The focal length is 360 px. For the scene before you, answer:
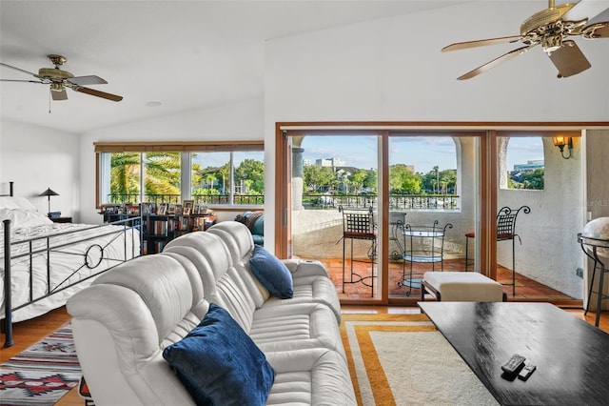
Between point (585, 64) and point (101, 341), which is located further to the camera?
point (585, 64)

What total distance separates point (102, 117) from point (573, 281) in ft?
23.1

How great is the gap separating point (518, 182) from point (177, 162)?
17.7 ft

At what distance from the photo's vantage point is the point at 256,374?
1428mm

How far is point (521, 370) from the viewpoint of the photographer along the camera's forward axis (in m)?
1.77

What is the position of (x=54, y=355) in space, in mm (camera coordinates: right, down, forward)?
(-1950, 1185, 2809)

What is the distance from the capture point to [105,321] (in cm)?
115

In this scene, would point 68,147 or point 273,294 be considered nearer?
point 273,294

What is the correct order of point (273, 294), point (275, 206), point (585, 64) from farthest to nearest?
point (275, 206) > point (273, 294) > point (585, 64)

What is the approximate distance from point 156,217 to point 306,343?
16.6ft

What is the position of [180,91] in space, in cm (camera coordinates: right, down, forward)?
(-183, -163, 530)

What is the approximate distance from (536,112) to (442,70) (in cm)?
110

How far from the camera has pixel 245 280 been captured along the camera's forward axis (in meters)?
2.62

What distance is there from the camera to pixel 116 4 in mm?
2852

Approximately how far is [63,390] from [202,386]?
5.86 ft

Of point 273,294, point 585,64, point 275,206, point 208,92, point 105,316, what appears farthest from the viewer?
point 208,92

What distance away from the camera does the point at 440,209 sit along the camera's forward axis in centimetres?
415

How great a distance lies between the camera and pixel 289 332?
86.0 inches

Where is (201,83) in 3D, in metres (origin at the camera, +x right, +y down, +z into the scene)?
(-1.45, -1.68, 5.06)

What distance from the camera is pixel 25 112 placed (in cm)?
518

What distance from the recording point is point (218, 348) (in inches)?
52.7

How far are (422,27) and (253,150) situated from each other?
3.45 metres
